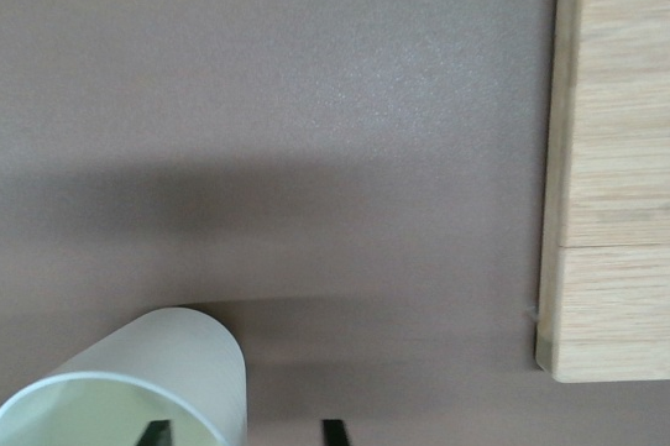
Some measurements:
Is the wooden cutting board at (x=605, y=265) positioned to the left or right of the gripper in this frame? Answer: right
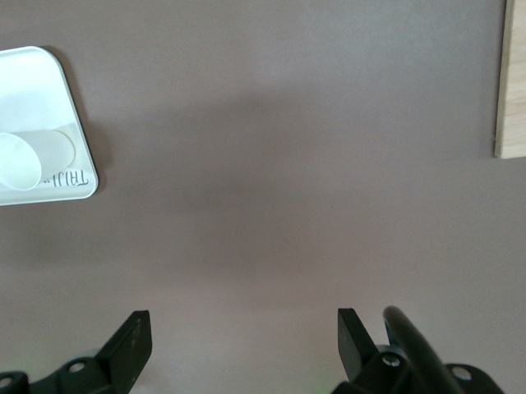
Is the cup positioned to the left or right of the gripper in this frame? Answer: left
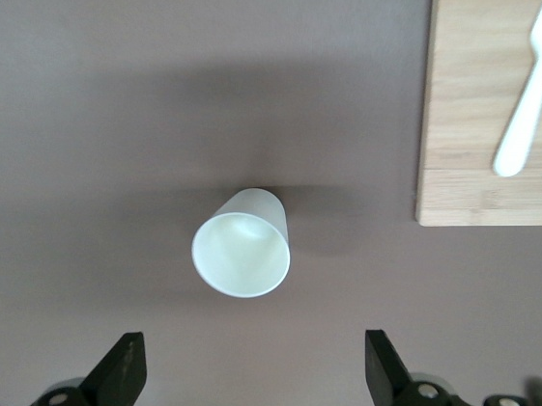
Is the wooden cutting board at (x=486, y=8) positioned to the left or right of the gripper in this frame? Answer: right
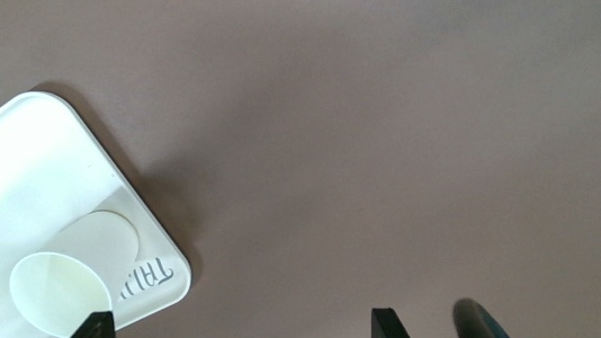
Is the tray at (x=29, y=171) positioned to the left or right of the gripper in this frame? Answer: left
